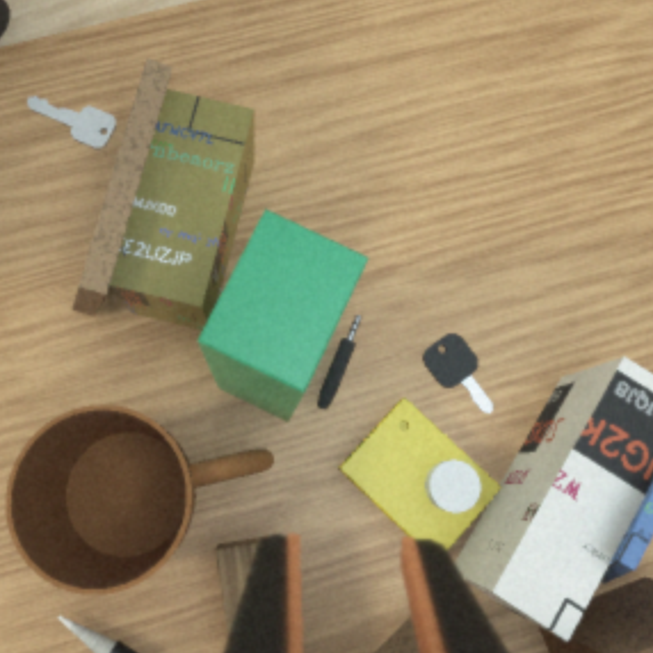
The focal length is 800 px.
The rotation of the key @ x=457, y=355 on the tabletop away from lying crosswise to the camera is 54°.
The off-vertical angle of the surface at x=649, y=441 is 90°.
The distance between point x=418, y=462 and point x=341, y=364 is 59 millimetres.
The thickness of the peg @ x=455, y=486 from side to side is 23 millimetres.
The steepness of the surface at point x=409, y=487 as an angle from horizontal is 0°.
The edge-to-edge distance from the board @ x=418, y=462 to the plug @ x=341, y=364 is 23 millimetres.
